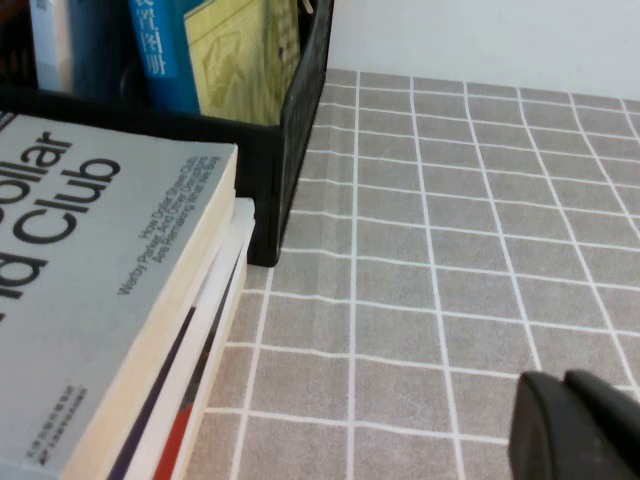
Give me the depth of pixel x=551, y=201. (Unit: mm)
448 millimetres
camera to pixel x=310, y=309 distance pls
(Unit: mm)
342 millimetres
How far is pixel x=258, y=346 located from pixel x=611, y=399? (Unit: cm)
23.2 centimetres
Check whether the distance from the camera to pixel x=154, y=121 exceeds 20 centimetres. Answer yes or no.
Yes
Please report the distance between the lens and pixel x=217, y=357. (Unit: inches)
11.2 inches
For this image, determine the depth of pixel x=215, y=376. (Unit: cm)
29.9 centimetres
